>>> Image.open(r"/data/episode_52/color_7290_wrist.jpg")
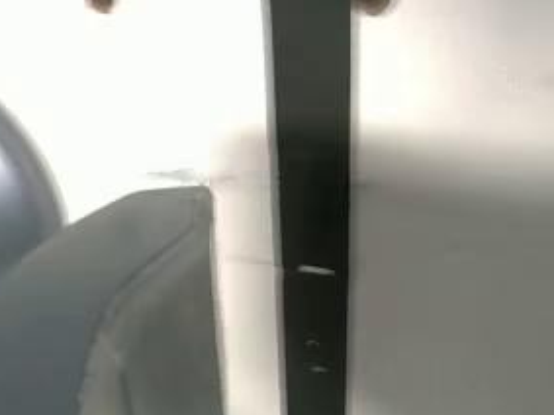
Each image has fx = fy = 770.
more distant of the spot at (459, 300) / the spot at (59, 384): the spot at (459, 300)
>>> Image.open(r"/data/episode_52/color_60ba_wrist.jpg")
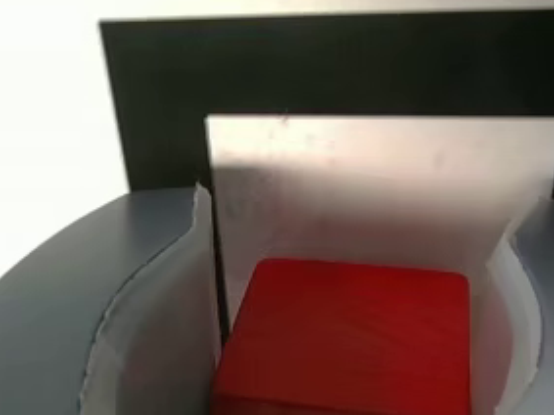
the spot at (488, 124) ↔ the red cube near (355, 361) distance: 0.047 meters
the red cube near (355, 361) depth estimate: 0.119 meters
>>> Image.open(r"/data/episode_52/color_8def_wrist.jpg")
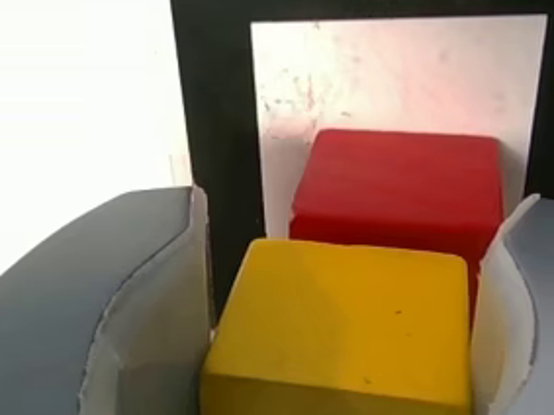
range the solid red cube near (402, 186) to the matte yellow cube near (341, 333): 0.050 meters
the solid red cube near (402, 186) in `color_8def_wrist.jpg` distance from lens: 0.156 meters
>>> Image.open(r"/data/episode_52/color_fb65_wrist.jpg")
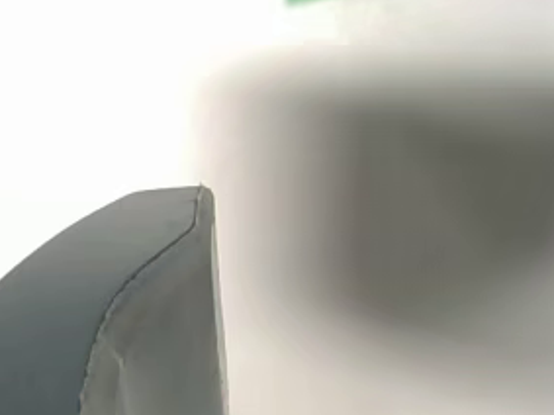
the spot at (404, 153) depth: 0.240 meters
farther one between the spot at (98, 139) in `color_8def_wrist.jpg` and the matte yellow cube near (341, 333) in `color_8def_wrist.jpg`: the spot at (98, 139) in `color_8def_wrist.jpg`
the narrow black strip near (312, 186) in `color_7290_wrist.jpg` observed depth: 0.192 meters
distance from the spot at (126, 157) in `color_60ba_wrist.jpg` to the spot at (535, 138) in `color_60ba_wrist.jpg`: 0.075 meters
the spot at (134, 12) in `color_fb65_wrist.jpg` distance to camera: 0.224 meters
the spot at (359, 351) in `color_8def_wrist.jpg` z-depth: 0.111 meters
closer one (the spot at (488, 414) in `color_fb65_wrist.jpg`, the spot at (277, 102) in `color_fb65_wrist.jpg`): the spot at (277, 102) in `color_fb65_wrist.jpg`
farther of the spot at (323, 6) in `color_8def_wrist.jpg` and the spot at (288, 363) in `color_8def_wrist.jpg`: the spot at (323, 6) in `color_8def_wrist.jpg`
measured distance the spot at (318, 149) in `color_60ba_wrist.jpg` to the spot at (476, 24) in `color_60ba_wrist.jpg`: 0.034 meters
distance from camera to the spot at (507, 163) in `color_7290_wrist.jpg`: 0.176 meters
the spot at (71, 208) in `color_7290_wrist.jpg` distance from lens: 0.216 meters
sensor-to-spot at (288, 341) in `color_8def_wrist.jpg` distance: 0.113 meters
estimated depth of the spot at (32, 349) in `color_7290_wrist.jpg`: 0.082 meters
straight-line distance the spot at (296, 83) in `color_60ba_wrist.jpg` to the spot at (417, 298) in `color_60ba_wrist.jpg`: 0.043 meters
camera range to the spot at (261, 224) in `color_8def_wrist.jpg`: 0.199 meters
